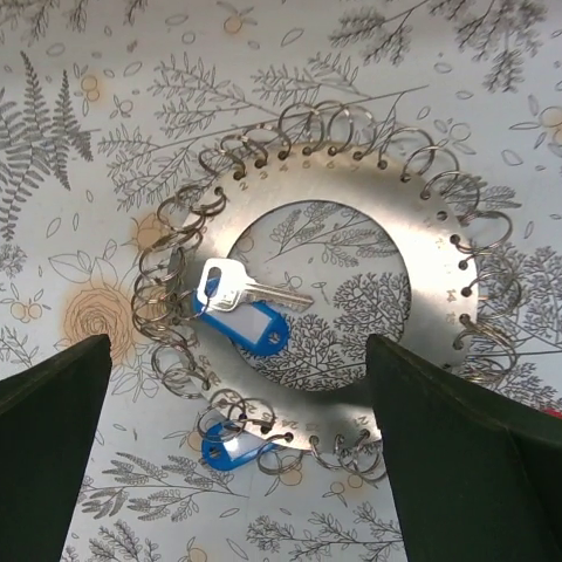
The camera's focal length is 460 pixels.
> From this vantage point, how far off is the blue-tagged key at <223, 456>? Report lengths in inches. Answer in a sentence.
The distance between the lens and the blue-tagged key at <223, 456> is 8.8 inches.
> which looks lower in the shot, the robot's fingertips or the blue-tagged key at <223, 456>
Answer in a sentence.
In the shot, the blue-tagged key at <223, 456> appears lower than the robot's fingertips.
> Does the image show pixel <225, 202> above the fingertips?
Yes.
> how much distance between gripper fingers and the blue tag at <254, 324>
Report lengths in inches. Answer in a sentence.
The separation between the fingertips and the blue tag at <254, 324> measures 2.8 inches.
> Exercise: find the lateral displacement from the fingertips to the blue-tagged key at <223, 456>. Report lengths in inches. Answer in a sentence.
The side offset from the fingertips to the blue-tagged key at <223, 456> works out to 0.3 inches left.
